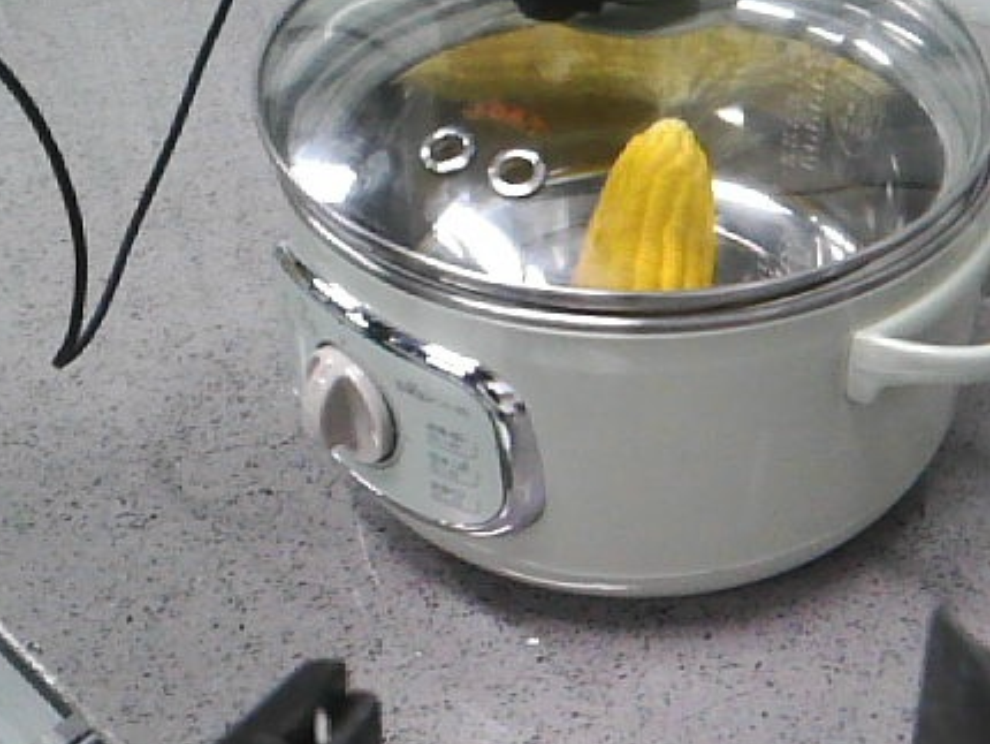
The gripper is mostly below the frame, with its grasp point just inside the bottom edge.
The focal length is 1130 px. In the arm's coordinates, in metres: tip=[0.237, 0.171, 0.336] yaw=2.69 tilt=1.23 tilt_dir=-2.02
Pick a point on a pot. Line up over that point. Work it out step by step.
Pot: pixel (583, 438)
Spot straight below the gripper: below the image
Gap right in the image ≈ -0.017 m
Gap up in the image ≈ 0.173 m
Image right, in the arm's axes = (cos(yaw), sin(yaw)) = (cos(2.69), sin(2.69)) = (-0.900, 0.436)
Image up, in the arm's axes = (-sin(yaw), cos(yaw)) = (-0.436, -0.900)
Move = gap right × image right + gap up × image up = -0.017 × (-0.900, 0.436) + 0.173 × (-0.436, -0.900) = (-0.060, -0.163) m
New position = tip + move = (0.237, 0.171) + (-0.060, -0.163) = (0.177, 0.008) m
Distance to move = √((-0.060)² + (-0.163)²) = 0.174 m
Lined up before moving (within 0.02 m)? 0.174 ≥ 0.02, so no
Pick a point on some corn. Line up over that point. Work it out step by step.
Corn: pixel (650, 236)
Spot straight below the gripper: below the image
Gap right in the image ≈ 0.004 m
Gap up in the image ≈ 0.274 m
Image right, in the arm's axes = (cos(yaw), sin(yaw)) = (cos(2.69), sin(2.69)) = (-0.900, 0.436)
Image up, in the arm's axes = (-sin(yaw), cos(yaw)) = (-0.436, -0.900)
Move = gap right × image right + gap up × image up = 0.004 × (-0.900, 0.436) + 0.274 × (-0.436, -0.900) = (-0.123, -0.245) m
New position = tip + move = (0.237, 0.171) + (-0.123, -0.245) = (0.114, -0.074) m
Distance to move = √((-0.123)² + (-0.245)²) = 0.274 m
Lined up before moving (within 0.02 m)? 0.274 ≥ 0.02, so no
